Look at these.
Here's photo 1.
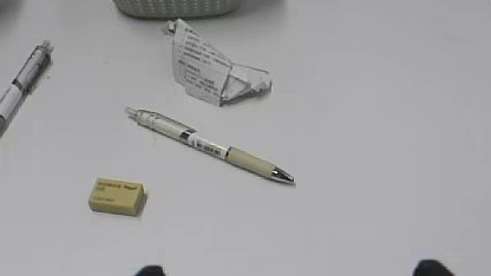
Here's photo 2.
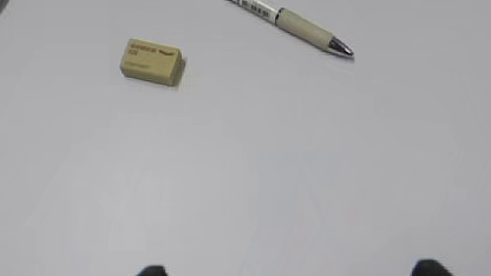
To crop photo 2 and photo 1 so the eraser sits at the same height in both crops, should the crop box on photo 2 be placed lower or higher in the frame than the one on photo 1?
higher

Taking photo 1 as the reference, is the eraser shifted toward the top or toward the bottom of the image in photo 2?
toward the top

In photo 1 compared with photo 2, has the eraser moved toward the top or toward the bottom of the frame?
toward the bottom

